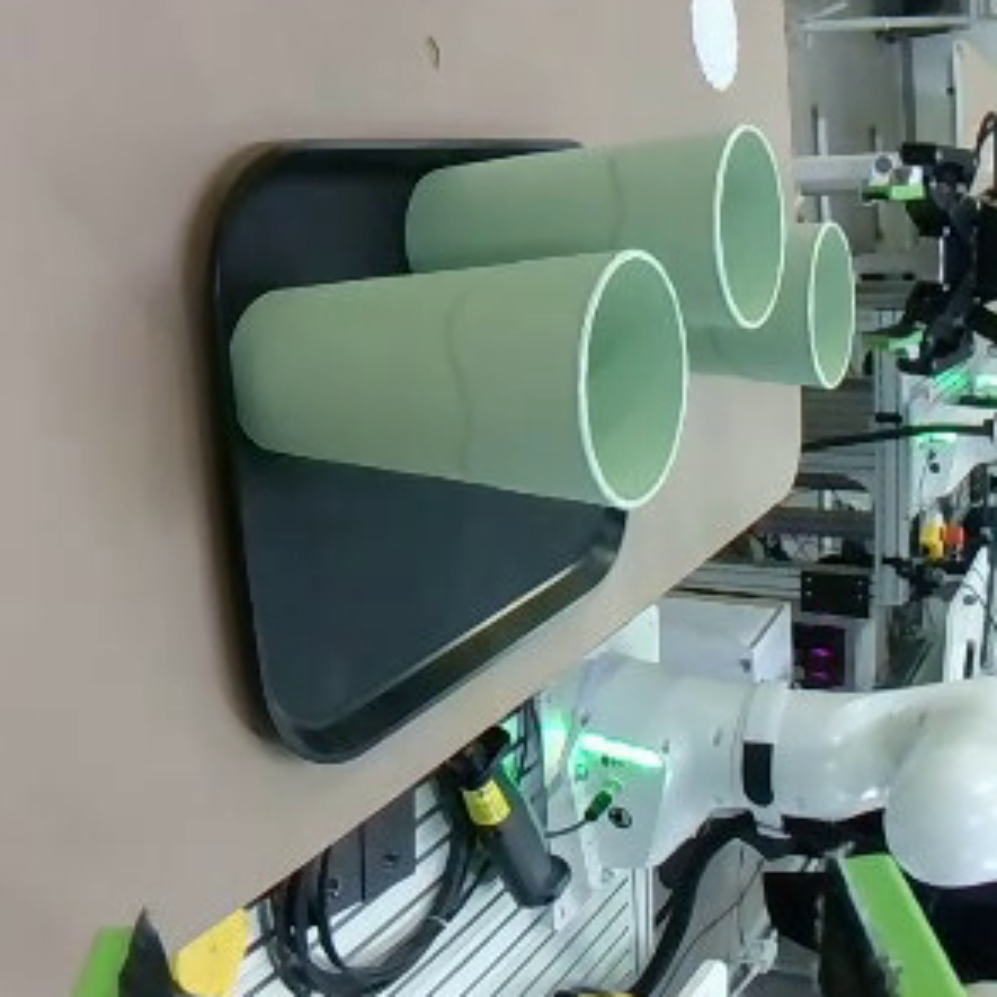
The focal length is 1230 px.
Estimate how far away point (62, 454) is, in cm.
39.3
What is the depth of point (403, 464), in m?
0.43
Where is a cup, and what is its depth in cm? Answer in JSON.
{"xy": [701, 201], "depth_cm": 47.0}
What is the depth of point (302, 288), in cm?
46.1
